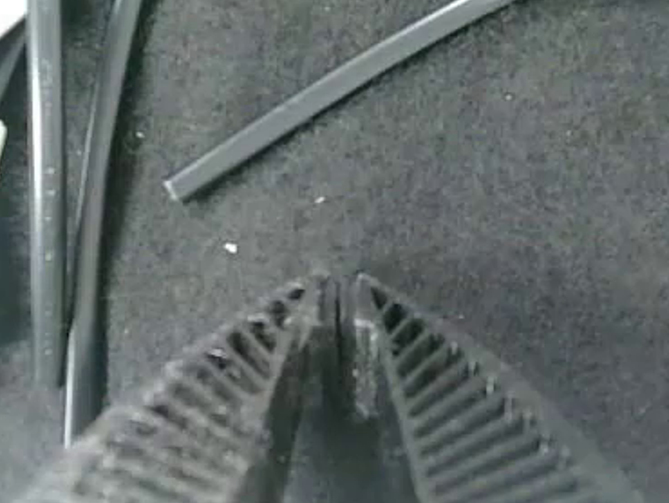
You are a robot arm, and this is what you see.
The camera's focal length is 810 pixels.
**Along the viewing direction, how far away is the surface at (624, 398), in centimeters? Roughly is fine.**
Close to 13 cm.

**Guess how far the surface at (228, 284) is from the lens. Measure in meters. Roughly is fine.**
0.14 m from the camera.

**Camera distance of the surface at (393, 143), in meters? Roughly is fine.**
The depth is 0.14 m.

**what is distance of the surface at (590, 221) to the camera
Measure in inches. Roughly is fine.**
The camera is 5 in from the surface at (590, 221).

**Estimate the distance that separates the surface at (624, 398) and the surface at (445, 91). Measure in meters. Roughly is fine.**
approx 0.06 m

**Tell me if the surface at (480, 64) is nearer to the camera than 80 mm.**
nope

